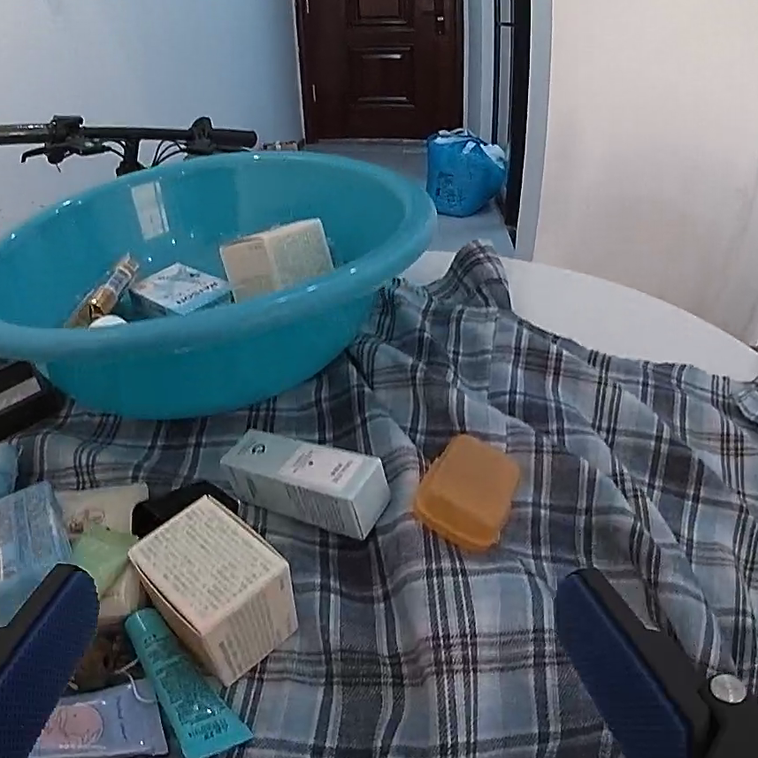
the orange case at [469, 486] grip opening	41 mm
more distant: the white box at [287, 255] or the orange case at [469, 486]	the white box
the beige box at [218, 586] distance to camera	183 mm
